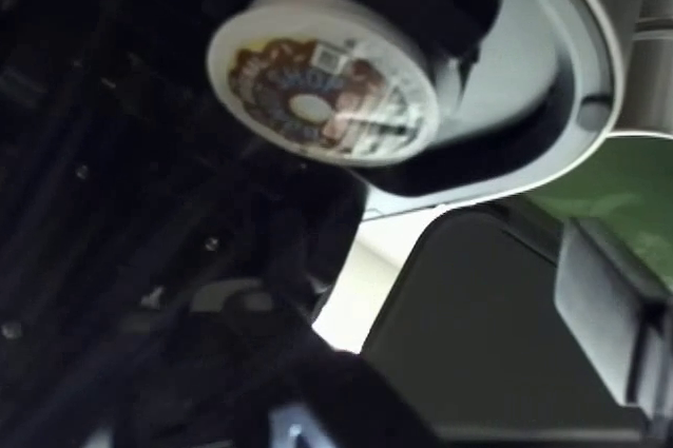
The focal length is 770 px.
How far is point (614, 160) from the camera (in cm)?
38.0
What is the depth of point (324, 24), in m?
0.143
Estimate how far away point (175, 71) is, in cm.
19.6
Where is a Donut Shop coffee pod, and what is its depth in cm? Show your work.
Position in the image: (320, 76)
Edges: (211, 40), (439, 116)
Apparent size = √((439 - 211)² + (116 - 40)²) = 240 px
True size ≈ 4.9 cm
Depth = focal length × true size / apparent size = 770 × 4.9 / 240 = 15.7 cm
